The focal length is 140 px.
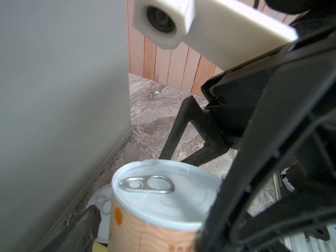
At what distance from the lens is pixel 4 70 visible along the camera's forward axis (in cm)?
10.7

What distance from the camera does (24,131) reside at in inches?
5.21

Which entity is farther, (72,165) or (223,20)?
(72,165)

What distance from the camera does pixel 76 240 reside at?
0.066 metres

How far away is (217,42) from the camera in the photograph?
95mm

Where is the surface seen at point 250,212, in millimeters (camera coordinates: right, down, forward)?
(165, 163, 288)

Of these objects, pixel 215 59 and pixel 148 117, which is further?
pixel 148 117

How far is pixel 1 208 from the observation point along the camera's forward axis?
5.24 inches

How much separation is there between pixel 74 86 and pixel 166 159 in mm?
141

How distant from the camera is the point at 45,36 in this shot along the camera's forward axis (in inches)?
4.96

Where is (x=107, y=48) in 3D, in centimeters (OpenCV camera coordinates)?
(-8.8, -10.3, 20.3)

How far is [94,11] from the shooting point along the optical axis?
0.165m

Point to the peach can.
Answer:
[157, 209]

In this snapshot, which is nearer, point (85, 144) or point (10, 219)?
point (10, 219)

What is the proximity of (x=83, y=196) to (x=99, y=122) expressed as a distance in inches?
5.38

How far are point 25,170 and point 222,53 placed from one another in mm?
216

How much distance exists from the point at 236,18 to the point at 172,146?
0.097 metres

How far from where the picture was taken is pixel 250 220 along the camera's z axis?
65 mm
